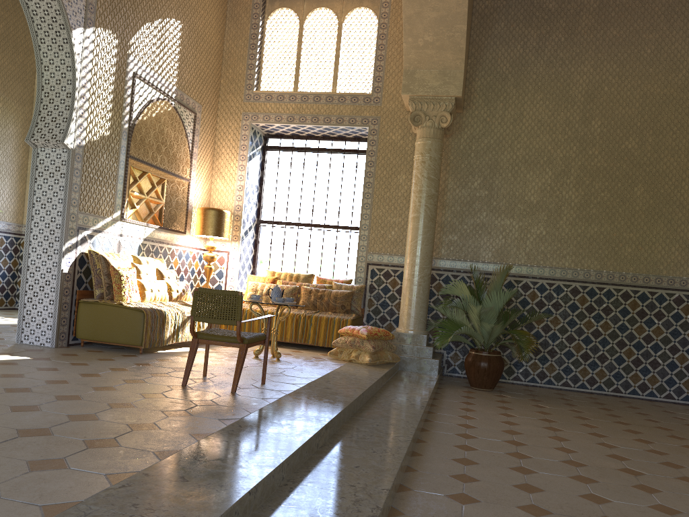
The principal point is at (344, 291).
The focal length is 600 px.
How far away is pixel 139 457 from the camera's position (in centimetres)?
436

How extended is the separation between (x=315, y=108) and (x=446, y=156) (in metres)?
3.21

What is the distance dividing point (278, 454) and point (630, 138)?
35.3 feet

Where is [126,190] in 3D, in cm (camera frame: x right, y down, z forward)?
(-403, -188, 1102)

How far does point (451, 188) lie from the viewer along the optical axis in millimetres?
12944

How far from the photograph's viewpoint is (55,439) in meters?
4.59

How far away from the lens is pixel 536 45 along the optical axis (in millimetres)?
12601

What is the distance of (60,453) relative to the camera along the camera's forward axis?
4.28 meters

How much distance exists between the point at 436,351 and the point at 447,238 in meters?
2.47

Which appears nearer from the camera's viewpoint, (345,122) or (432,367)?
(432,367)

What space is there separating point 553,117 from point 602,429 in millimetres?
6826

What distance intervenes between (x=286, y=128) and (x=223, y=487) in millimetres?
11491

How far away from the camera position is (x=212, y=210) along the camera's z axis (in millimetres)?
12905

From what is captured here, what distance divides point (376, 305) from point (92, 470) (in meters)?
9.63

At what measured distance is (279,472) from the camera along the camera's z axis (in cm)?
453

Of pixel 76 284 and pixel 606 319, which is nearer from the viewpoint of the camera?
pixel 76 284

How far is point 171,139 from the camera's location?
39.9ft

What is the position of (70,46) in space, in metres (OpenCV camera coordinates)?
(-4.15, -3.73, 9.04)

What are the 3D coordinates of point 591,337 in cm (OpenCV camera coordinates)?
(511, 95, 1231)

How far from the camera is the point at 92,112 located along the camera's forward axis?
380 inches

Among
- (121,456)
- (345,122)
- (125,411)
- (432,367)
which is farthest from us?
(345,122)

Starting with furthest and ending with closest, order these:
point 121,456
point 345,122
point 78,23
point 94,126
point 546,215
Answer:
point 345,122, point 546,215, point 94,126, point 78,23, point 121,456

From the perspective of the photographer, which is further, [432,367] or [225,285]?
[225,285]
